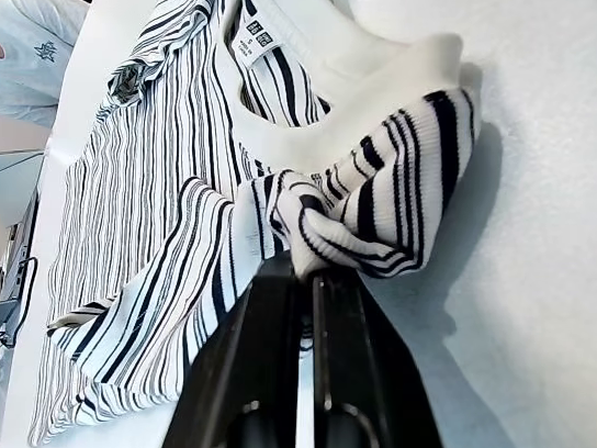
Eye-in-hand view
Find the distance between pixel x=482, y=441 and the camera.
It's about 7.2 centimetres away.

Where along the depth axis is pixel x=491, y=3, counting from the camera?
9.9 centimetres, roughly.

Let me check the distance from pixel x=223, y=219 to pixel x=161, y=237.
The distance is about 7.2 centimetres.

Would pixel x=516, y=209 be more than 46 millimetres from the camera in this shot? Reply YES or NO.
YES

